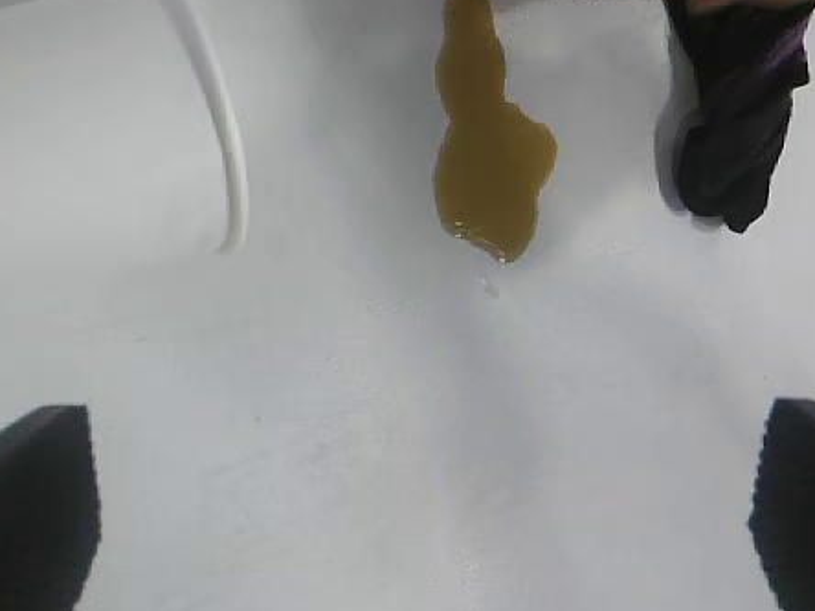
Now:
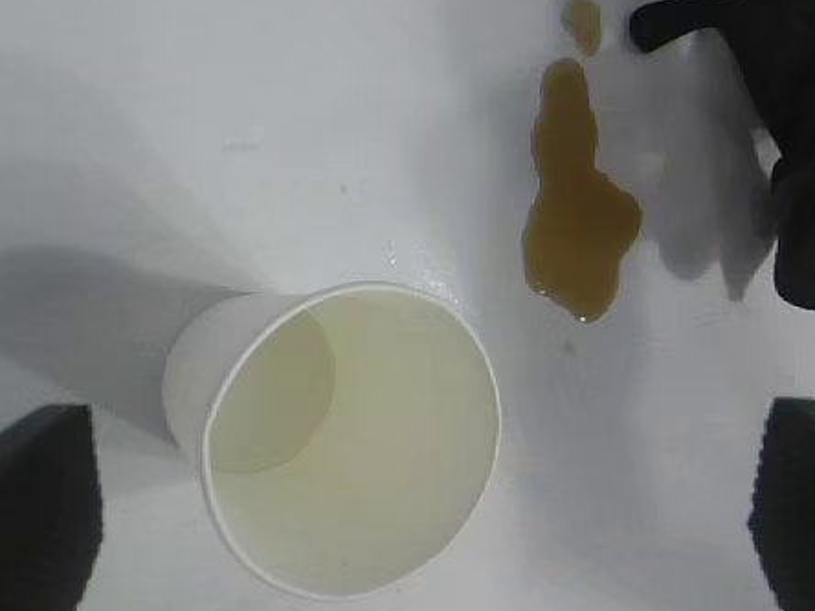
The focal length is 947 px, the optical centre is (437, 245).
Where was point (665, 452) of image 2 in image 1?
[594, 389]
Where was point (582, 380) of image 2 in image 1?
[506, 324]
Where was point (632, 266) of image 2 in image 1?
[548, 200]
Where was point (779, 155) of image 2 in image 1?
[690, 75]
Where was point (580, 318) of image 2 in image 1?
[500, 259]
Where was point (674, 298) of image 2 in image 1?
[594, 231]
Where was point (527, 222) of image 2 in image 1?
[438, 162]
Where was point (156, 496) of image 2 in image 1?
hidden
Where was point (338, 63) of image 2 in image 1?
out of view
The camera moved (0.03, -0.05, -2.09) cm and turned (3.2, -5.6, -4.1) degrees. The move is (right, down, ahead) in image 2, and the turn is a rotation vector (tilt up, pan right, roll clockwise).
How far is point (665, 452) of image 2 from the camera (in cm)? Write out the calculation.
In image 1: (594, 389)
Lens distortion: small
Corrected for the turn = (594, 389) rotated by (-3.2, 5.6, 4.1) degrees = (680, 462)
Disparity in x = 680 − 665 = 15 px
Pixels from centre = 680 − 437 = 243 px
Depth = (focal length × move right − pixels from centre × move ahead) / disparity = (947 × 0.03 − 243 × (-2.09)) / 15 = (28.41 − (-507.87)) / 15 = 536.28 / 15 = 35.8 cm
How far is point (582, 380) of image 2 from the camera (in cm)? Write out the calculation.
In image 1: (506, 324)
Lens distortion: small
Corrected for the turn = (506, 324) rotated by (-3.2, 5.6, 4.1) degrees = (593, 387)
Disparity in x = 593 − 582 = 11 px
Pixels from centre = 593 − 437 = 156 px
Depth = (focal length × move right − pixels from centre × move ahead) / disparity = (947 × 0.03 − 156 × (-2.09)) / 11 = (28.41 − (-326.04)) / 11 = 354.45 / 11 = 32.2 cm
